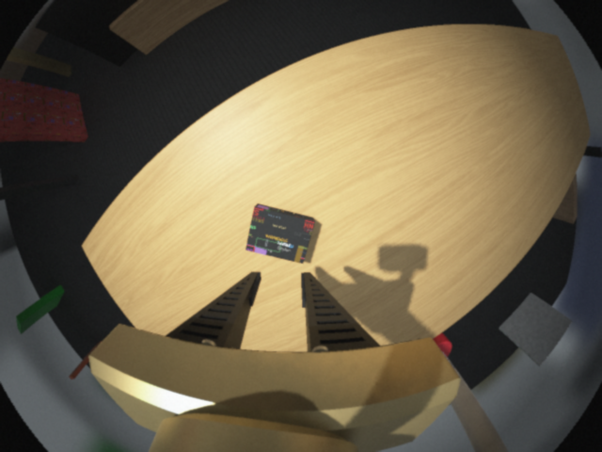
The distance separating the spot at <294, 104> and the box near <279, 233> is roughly 15.0 cm.
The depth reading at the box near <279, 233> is 22.7 cm.
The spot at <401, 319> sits 29.7 cm from the camera.
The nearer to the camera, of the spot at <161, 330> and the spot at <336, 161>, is the spot at <336, 161>.
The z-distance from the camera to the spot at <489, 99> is 21.2 cm.
